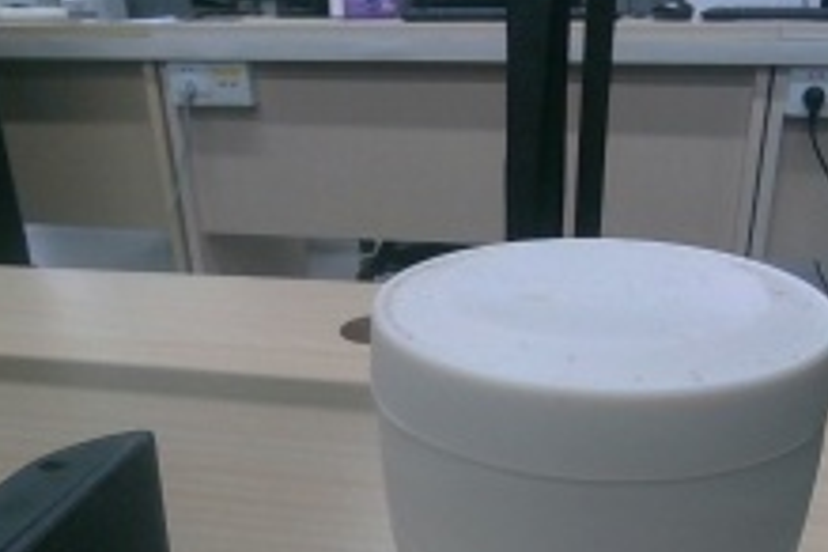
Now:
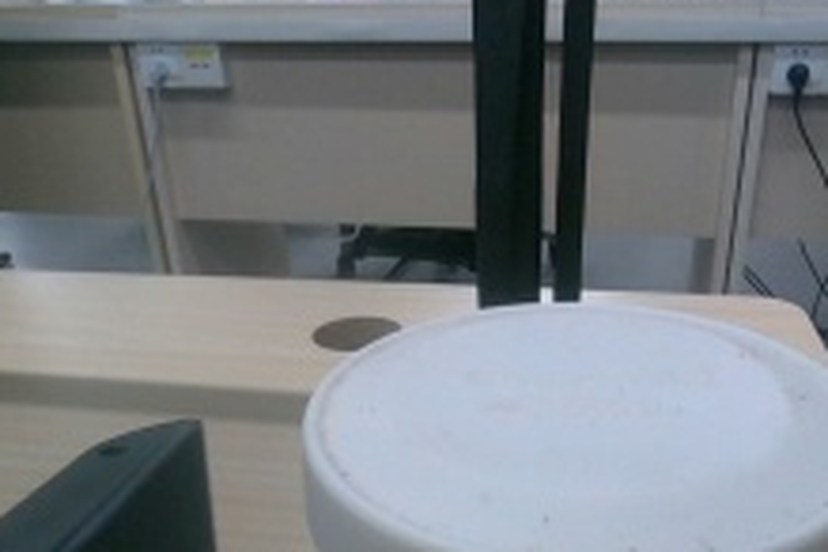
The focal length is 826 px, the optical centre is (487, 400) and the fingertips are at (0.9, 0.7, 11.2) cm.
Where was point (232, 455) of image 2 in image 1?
[263, 434]
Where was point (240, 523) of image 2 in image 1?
[270, 494]
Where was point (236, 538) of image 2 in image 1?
[266, 506]
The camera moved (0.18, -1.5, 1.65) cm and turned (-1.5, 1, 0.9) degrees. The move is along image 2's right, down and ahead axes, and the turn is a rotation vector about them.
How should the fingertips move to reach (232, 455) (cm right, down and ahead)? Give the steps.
Same point in image 1: (263, 434)
Lens distortion: small
With the camera's turn undone = (263, 434) rotated by (1.5, -1, -0.9) degrees = (248, 416)
Disparity in y = 416 - 455 = -39 px
Pixels from centre = 416 - 400 = 16 px
Depth = (focal length × move down - pixels from centre × move ahead) / disparity = (826 × (-1.5) - 16 × 1.65) / (-39) = (-1239 - 26.4) / (-39) = -1265.4 / (-39) = 32.4 cm
Right of the camera = (x - centre x) × depth / focal length = (232 - 487) × 32.4 / 826 = -10.0 cm
Down from the camera = (y - centre y) × depth / focal length = (455 - 400) × 32.4 / 826 = 2.2 cm
Offset = (right, down, depth) - fingertips = (-10.0, 2.2, 32.4) - (0.9, 0.7, 11.2) = (-10.9, 1.5, 21.2) cm
Between the fingers? no
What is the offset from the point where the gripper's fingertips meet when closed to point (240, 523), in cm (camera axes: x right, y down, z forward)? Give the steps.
Same point in image 1: (270, 494)
Lens distortion: small
With the camera's turn undone = (270, 494) rotated by (1.5, -1, -0.9) degrees = (256, 476)
Disparity in y = 476 - 523 = -47 px
Pixels from centre = 476 - 400 = 76 px
Depth = (focal length × move down - pixels from centre × move ahead) / disparity = (826 × (-1.5) - 76 × 1.65) / (-47) = (-1239 - 125.4) / (-47) = -1364.4 / (-47) = 29.0 cm
Right of the camera = (x - centre x) × depth / focal length = (240 - 487) × 29.0 / 826 = -8.7 cm
Down from the camera = (y - centre y) × depth / focal length = (523 - 400) × 29.0 / 826 = 4.3 cm
Offset = (right, down, depth) - fingertips = (-8.7, 4.3, 29.0) - (0.9, 0.7, 11.2) = (-9.6, 3.6, 17.8) cm
Between the fingers? no
